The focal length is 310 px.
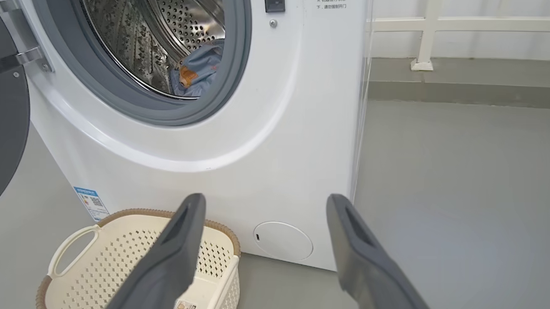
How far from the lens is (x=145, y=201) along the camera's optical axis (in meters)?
0.565

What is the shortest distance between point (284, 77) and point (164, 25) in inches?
17.20

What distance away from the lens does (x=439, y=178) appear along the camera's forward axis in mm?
739

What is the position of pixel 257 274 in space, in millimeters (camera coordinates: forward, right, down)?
(562, -33, 220)

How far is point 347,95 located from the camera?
1.103 ft

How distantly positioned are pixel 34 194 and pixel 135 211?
525 millimetres

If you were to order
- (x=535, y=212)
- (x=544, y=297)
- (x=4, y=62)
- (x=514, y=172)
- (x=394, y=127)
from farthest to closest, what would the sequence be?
(x=394, y=127), (x=514, y=172), (x=535, y=212), (x=544, y=297), (x=4, y=62)

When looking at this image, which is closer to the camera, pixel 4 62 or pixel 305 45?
pixel 305 45

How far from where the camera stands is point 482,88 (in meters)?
0.975

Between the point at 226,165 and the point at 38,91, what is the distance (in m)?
0.333

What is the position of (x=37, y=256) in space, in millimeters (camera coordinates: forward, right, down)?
(638, -524, 227)

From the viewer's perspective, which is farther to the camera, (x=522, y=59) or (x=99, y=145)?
(x=522, y=59)

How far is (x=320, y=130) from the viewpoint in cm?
37.1

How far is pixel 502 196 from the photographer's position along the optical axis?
0.674m

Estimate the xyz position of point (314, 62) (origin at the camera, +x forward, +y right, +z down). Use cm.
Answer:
(32.6, 4.1, -9.7)

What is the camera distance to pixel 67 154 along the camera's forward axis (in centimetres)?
55.3

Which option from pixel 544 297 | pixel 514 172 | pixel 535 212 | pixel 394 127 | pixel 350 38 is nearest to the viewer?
pixel 350 38

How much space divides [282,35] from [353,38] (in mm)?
77

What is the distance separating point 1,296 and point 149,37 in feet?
1.992

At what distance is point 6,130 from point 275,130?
1.274 feet

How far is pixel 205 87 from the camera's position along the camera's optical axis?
53.8cm

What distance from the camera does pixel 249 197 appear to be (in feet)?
1.561

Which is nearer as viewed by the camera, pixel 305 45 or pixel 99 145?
pixel 305 45
